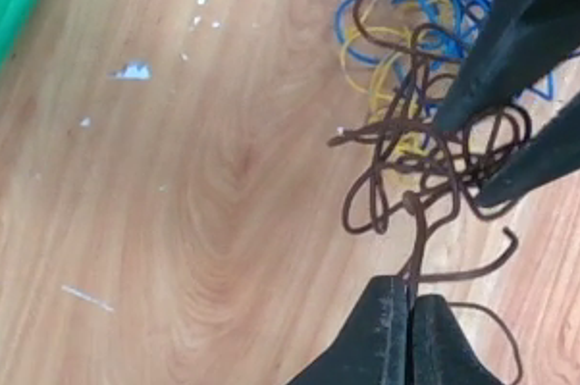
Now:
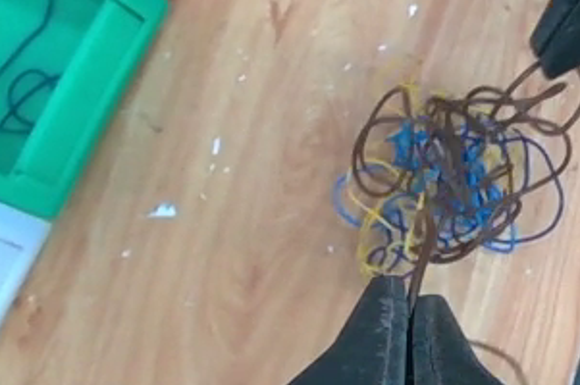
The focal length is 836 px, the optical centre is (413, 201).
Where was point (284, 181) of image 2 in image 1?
[286, 43]
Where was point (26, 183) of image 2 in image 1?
out of view
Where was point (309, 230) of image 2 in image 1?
[315, 105]
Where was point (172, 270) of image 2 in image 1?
[144, 146]
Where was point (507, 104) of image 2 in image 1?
out of view
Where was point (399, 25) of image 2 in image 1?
out of view
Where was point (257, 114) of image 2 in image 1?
out of view
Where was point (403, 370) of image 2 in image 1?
on the gripper
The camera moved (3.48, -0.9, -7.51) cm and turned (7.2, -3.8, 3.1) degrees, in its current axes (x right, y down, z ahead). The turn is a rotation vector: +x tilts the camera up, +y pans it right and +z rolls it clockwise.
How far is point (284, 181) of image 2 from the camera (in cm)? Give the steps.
Match in image 1: (286, 43)
Lens distortion: small
Without the rotation = (286, 43) rotated by (-7.2, 3.8, -3.1) degrees = (338, 156)
Parallax in x = 338 - 284 = 54 px
Pixels from centre = 338 - 413 = -75 px
Depth = (focal length * move right - pixels from centre * move ahead) / parallax = (836 * 3.48 - (-75) * (-7.51)) / 54 = (2909.28 - 563.25) / 54 = 2346.03 / 54 = 43.4 cm
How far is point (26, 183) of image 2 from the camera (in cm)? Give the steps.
Match in image 1: out of view, so can't triangulate
Depth by eye ~ 37.2 cm
